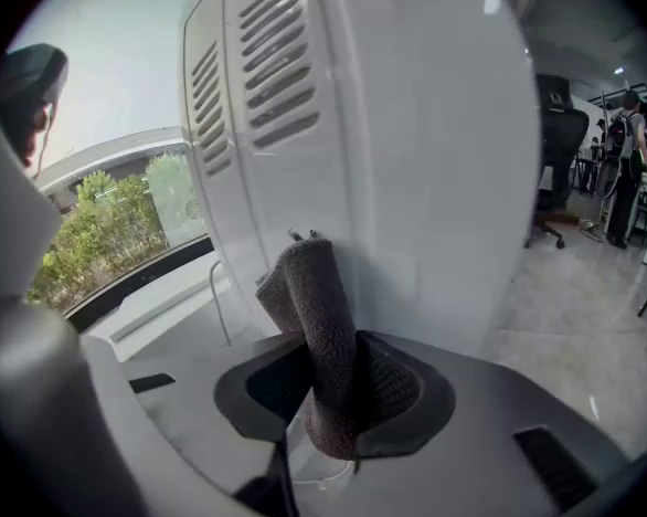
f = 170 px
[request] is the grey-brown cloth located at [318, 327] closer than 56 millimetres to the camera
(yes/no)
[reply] No
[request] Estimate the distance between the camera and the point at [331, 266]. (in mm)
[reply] About 93 millimetres
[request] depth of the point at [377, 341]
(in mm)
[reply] About 85 millimetres
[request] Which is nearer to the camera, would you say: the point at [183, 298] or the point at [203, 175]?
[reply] The point at [203, 175]
